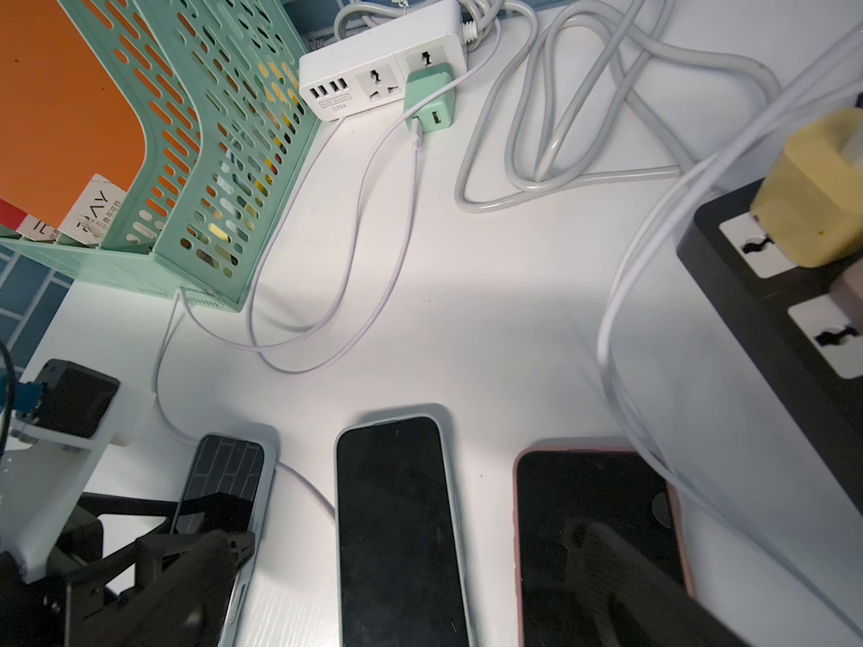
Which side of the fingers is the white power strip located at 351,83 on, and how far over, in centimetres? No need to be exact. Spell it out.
five centimetres left
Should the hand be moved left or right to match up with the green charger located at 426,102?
right
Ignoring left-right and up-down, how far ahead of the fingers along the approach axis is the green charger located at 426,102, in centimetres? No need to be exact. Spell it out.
thirty-one centimetres
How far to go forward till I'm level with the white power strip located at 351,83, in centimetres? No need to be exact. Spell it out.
thirty-five centimetres
